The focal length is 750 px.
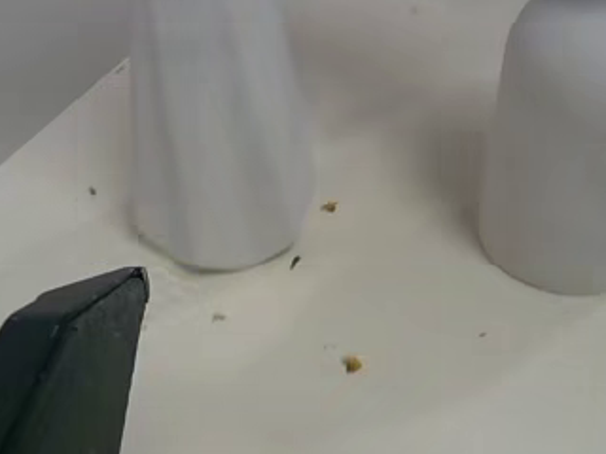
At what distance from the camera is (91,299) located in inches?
3.34

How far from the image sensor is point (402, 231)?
0.328m

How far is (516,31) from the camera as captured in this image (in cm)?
26.7

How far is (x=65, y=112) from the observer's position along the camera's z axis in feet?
1.305

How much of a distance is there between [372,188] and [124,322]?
0.859 feet

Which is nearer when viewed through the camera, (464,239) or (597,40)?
(597,40)

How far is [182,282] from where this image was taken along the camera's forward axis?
1.015 feet

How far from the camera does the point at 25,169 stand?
0.365 metres

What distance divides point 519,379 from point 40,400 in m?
0.234

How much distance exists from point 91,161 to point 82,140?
0.063 feet

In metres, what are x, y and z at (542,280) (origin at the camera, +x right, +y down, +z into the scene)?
(0.098, 0.022, 0.300)

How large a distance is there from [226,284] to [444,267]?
92 mm

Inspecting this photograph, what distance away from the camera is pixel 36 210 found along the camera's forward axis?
34.3cm

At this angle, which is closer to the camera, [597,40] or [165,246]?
[597,40]

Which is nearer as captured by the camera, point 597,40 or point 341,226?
point 597,40

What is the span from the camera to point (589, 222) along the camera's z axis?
0.276 m

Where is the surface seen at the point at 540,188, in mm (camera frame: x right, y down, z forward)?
(89, -14, 276)

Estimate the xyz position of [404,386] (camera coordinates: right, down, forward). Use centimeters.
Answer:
(3.7, 5.9, 27.1)

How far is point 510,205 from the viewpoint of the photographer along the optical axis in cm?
29.2

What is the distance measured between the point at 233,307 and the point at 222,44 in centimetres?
10.3
